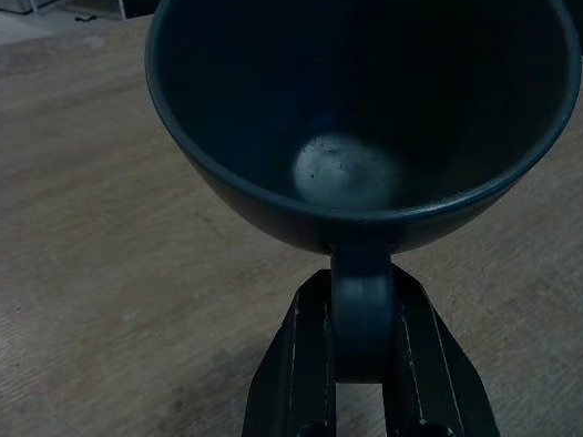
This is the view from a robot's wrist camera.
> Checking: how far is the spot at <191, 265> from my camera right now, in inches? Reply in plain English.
The depth of the spot at <191, 265> is 10 in.
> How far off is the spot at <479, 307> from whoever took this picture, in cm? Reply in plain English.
Looking through the camera, the spot at <479, 307> is about 24 cm away.
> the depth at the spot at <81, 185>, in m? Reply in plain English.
Seen from the camera, the spot at <81, 185> lies at a depth of 0.31 m.
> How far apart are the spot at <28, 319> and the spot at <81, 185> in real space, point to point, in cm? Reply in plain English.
Taking depth into account, the spot at <28, 319> and the spot at <81, 185> are 10 cm apart.
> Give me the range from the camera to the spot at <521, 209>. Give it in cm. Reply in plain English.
The camera is separated from the spot at <521, 209> by 29 cm.
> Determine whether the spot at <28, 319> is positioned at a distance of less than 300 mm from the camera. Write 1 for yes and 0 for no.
1
